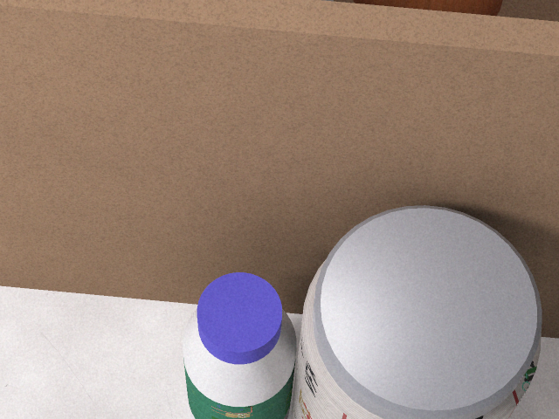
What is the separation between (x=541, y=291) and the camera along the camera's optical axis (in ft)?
1.761

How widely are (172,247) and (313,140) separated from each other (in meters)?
0.110

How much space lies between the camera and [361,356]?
438 mm

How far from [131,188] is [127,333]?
4.31 inches

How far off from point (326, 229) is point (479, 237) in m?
0.067

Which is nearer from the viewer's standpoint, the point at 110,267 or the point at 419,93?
the point at 419,93

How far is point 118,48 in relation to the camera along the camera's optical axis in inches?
15.78

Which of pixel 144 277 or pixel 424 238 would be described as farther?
pixel 144 277

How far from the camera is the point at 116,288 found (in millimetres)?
575

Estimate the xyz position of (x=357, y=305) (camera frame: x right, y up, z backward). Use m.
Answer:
(0.026, -0.032, -0.446)

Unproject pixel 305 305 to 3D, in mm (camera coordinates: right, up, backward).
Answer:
(9, -33, -466)

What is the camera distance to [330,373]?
17.61 inches

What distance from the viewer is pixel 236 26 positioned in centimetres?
38.5

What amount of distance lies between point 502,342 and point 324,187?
8.3 centimetres

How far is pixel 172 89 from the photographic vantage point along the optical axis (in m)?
0.420

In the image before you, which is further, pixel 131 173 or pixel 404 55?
pixel 131 173

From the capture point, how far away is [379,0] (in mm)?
589
